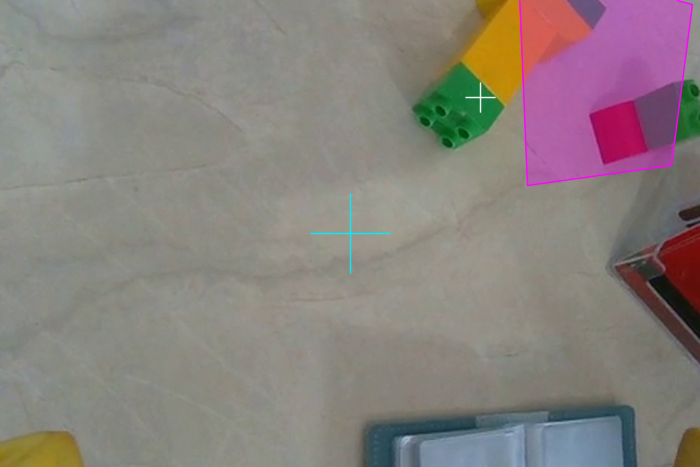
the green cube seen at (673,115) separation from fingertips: 30 cm.
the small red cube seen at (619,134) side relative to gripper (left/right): Right.
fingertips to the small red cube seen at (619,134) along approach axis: 27 cm.
